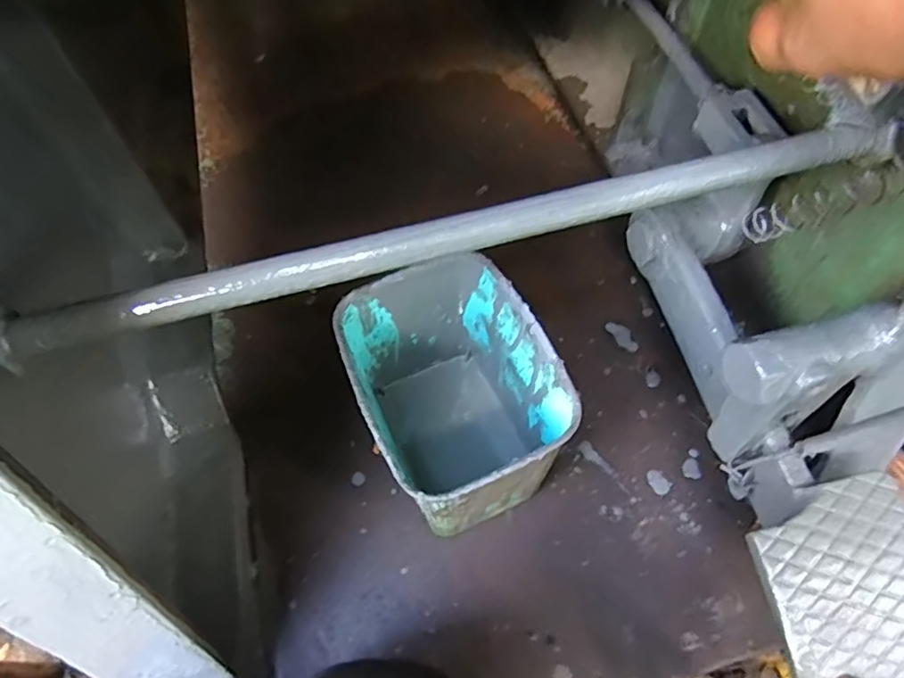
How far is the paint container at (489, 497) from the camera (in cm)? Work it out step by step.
Opposite edges: (405, 269), (518, 505)
Actual span ≈ 19.6 cm
Span in the image = √((518 - 405)² + (505 - 269)²) = 262 px
Focal length ≈ 570 px
Distance from the camera = focal length × actual span / span in the image = 570 × 19.6 / 262 = 42.6 cm
